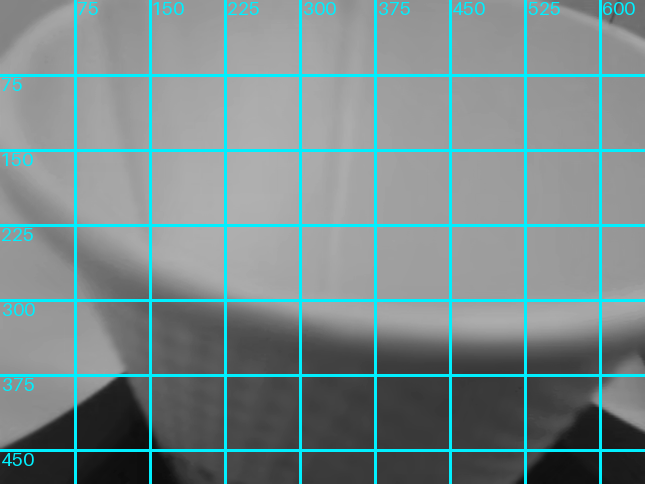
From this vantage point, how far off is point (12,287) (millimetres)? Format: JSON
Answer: {"result_mm": 255}
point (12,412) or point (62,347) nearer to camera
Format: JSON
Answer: {"result": "point (12,412)"}
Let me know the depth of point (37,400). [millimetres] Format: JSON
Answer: {"result_mm": 210}
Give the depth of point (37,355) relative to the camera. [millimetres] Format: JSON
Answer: {"result_mm": 227}
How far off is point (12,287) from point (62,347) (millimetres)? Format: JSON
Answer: {"result_mm": 50}
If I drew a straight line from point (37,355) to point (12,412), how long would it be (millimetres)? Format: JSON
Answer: {"result_mm": 30}
